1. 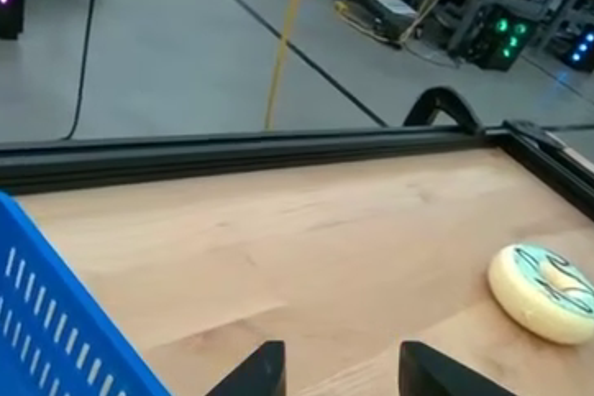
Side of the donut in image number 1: right.
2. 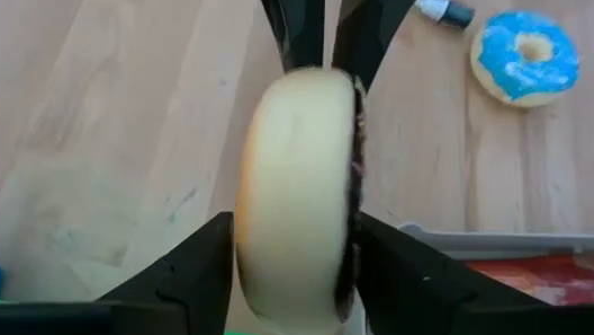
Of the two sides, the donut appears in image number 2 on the right.
